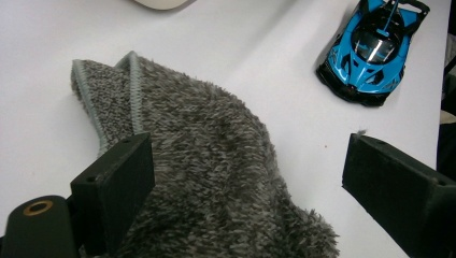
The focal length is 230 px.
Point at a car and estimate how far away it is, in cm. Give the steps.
Location: (359, 71)
Edges: (345, 28), (403, 63)
Apparent size = √((403 - 345)² + (63 - 28)²) = 68 px
True size ≈ 6.2 cm
Distance = focal length · true size / apparent size = 230 · 6.2 / 68 = 21.0 cm
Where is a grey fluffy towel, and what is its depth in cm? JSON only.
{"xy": [221, 212], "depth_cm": 12.1}
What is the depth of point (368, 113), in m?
0.209
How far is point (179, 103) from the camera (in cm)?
13.3
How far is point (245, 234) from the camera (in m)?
0.105
